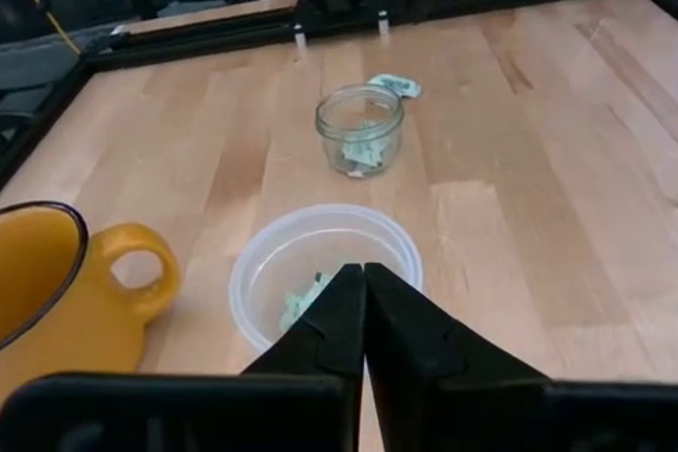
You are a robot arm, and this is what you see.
<question>Please tell me whether the amber mug or the small jar is farther from the camera.</question>
<answer>Of the amber mug and the small jar, the more remote from the camera is the small jar.</answer>
<question>What does the small jar measure across?</question>
<answer>The width of the small jar is 6.5cm.</answer>
<question>Q: distance between the small jar at (360, 113) and the amber mug at (11, 310)?</question>
<answer>The small jar at (360, 113) and the amber mug at (11, 310) sit about 29.4cm from each other.</answer>
